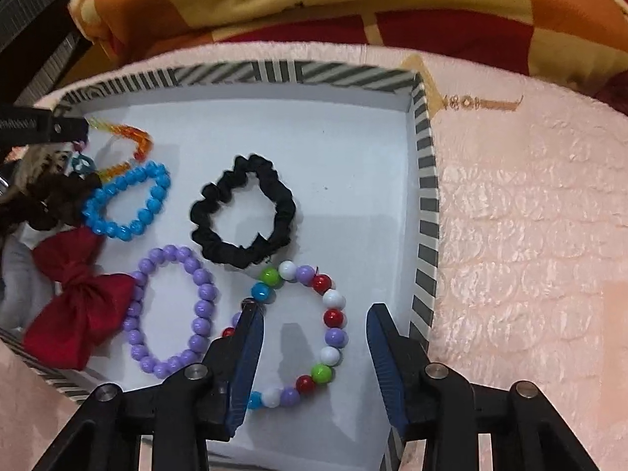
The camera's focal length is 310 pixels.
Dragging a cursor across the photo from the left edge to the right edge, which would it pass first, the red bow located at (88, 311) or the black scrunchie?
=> the red bow
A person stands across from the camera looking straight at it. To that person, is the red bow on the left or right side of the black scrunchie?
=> right
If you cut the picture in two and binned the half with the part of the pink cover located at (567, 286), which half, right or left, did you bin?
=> right
